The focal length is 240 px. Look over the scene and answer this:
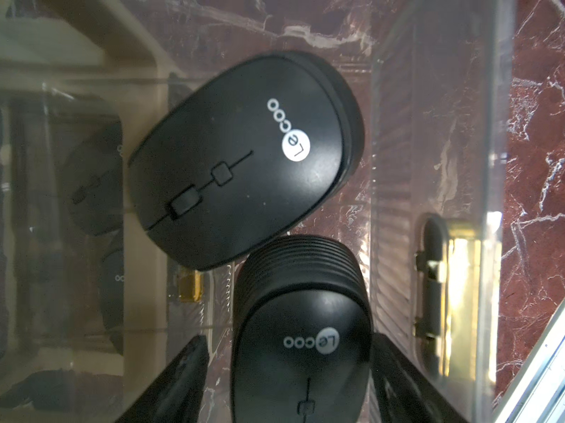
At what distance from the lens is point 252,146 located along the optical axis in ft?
0.264

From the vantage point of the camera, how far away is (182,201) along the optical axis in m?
0.089

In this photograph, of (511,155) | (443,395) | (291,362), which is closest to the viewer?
(443,395)

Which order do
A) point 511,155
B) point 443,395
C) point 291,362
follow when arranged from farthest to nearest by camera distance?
point 511,155 > point 291,362 > point 443,395

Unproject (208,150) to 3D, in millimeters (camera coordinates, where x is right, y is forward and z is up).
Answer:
(-26, 84, 20)

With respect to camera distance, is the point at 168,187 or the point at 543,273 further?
the point at 543,273

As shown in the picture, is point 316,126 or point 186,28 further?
point 186,28

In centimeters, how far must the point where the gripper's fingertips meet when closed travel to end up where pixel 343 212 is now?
19.3

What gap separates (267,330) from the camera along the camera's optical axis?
0.088 m

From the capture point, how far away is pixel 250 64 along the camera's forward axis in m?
0.079

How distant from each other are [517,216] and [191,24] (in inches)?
16.36

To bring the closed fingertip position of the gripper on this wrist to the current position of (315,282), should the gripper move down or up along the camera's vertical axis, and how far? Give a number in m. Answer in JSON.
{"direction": "up", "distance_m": 0.025}

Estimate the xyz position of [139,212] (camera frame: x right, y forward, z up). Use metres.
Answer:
(-0.057, 0.097, 0.000)

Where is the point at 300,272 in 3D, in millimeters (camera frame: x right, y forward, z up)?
(7, 91, -22)

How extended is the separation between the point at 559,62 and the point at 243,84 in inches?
14.48

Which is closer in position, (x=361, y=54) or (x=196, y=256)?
(x=196, y=256)

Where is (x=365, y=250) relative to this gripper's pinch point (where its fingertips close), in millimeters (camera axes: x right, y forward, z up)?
(93, 176, 8)

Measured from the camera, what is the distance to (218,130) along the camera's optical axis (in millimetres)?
82

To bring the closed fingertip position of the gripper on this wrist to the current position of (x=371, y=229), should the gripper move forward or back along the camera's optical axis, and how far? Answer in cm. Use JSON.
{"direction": "forward", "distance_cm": 17.4}

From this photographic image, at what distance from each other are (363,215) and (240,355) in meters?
0.213

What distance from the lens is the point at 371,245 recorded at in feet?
0.887

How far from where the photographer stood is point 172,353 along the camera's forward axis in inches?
5.17

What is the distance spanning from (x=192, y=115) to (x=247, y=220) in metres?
0.040

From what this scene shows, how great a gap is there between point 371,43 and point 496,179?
19.7 cm

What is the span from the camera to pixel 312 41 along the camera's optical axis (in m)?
0.258

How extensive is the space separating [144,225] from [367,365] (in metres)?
0.102

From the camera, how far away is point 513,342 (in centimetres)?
26.9
